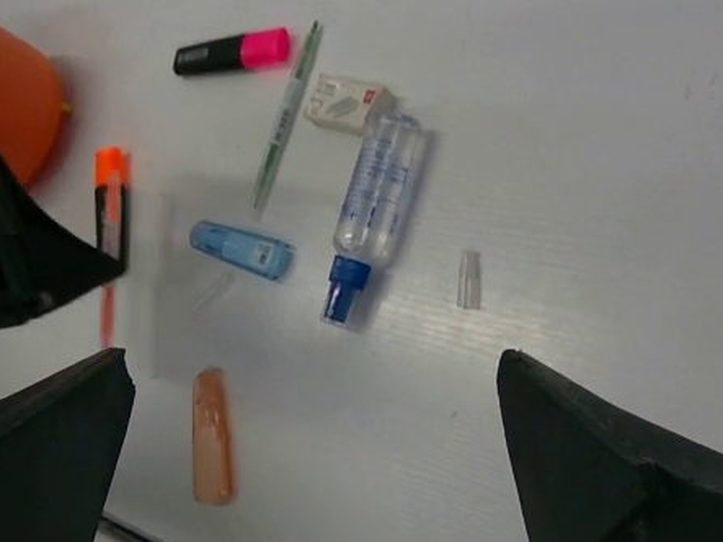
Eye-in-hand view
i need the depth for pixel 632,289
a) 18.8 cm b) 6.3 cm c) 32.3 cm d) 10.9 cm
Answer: c
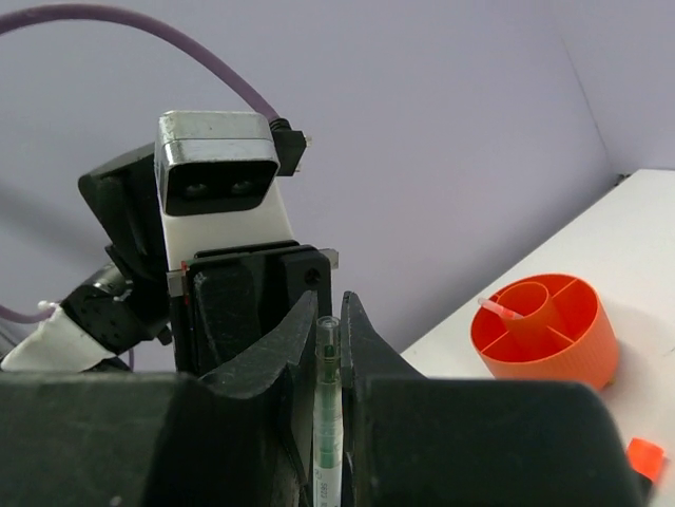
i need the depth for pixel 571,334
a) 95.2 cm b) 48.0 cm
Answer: b
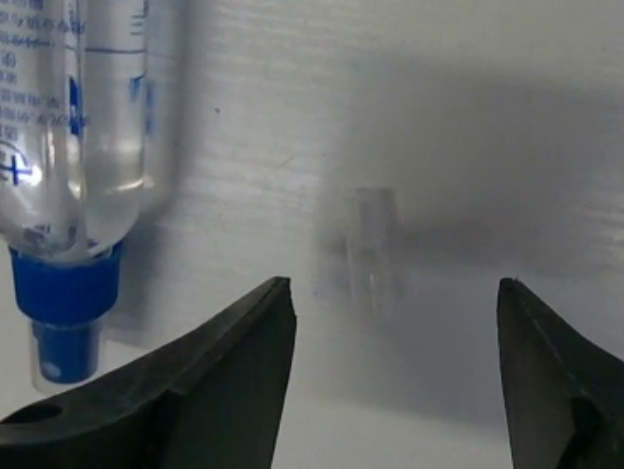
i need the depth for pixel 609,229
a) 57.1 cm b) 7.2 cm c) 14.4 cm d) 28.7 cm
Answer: c
